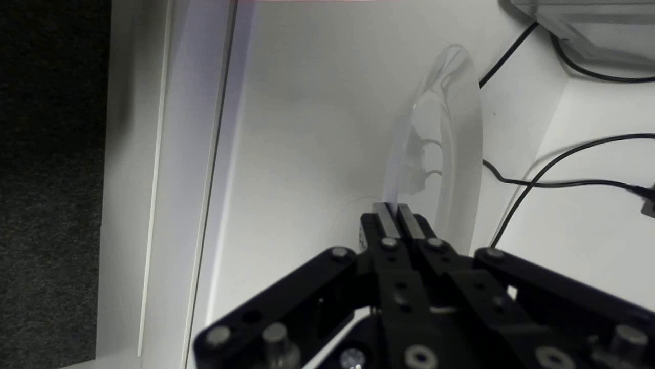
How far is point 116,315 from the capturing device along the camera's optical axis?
2.549 ft

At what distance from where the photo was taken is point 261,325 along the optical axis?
8.6 cm

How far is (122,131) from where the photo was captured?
713 mm

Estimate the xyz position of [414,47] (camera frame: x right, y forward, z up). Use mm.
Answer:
(91, 346, 134)

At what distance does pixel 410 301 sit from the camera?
0.088 metres

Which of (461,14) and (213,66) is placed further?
(461,14)

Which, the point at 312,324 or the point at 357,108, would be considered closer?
the point at 312,324

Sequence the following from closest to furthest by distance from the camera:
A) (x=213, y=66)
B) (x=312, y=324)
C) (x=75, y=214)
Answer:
1. (x=312, y=324)
2. (x=213, y=66)
3. (x=75, y=214)

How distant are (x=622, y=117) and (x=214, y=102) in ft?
1.965

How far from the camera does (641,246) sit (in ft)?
1.719

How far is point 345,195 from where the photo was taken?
36.8cm

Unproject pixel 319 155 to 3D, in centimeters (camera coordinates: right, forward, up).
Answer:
(-0.3, 32.6, 2.7)

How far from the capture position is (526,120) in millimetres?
552

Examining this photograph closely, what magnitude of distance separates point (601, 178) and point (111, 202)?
97.4 centimetres

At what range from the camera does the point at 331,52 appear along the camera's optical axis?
0.960 feet

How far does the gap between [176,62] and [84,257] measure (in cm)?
98.4

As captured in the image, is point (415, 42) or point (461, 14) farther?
point (461, 14)

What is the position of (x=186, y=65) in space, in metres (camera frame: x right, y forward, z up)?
(-0.150, 0.385, 0.131)

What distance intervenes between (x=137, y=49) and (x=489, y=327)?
25.91 inches

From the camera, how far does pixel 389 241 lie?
0.410 feet

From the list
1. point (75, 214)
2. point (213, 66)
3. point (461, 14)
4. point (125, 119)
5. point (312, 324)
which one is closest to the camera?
point (312, 324)

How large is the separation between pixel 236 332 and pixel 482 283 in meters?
0.067

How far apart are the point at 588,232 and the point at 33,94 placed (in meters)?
1.258
